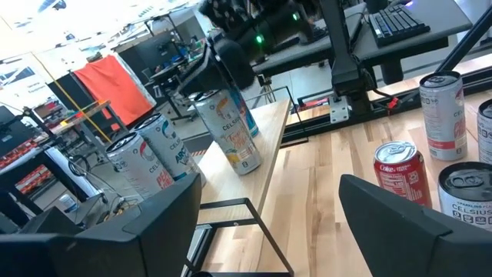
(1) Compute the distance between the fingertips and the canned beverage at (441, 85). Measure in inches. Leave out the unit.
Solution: 16.8
